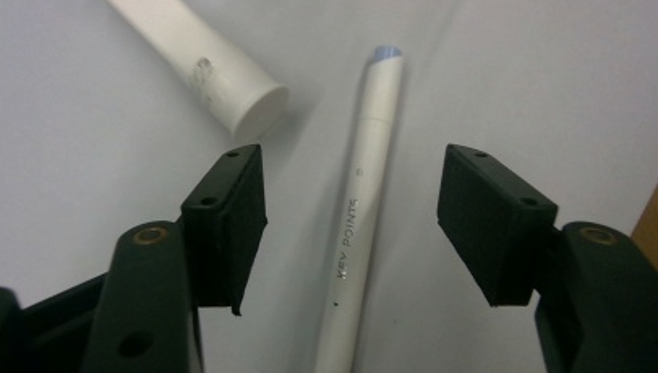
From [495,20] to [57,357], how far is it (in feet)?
0.551

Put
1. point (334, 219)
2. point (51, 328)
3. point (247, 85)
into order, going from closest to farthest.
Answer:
point (51, 328) → point (247, 85) → point (334, 219)

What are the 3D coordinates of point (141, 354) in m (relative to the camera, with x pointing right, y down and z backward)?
(-0.025, 0.022, -0.047)

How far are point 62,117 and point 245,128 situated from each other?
0.085 metres

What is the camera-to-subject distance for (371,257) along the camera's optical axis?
0.136 metres

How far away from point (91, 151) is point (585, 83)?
7.87 inches

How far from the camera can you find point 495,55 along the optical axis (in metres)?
0.138

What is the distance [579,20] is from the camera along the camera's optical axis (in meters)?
0.137

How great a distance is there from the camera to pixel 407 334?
5.24 inches

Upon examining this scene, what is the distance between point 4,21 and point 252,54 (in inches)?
4.29

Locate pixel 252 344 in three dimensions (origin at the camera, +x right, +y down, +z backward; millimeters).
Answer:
(-30, 62, -136)

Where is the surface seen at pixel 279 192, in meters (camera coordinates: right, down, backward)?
(-0.020, 0.002, -0.140)

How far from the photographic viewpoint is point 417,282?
134mm

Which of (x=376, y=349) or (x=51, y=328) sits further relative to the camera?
(x=376, y=349)

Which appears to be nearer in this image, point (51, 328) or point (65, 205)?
point (51, 328)

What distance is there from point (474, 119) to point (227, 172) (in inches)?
3.86

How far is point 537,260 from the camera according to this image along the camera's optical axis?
0.249ft

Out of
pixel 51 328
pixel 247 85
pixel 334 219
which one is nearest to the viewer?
pixel 51 328

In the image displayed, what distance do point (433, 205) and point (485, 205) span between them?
53mm

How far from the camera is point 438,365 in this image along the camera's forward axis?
13.2cm

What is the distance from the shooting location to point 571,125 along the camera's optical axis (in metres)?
0.134

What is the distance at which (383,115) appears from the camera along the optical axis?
0.128 m
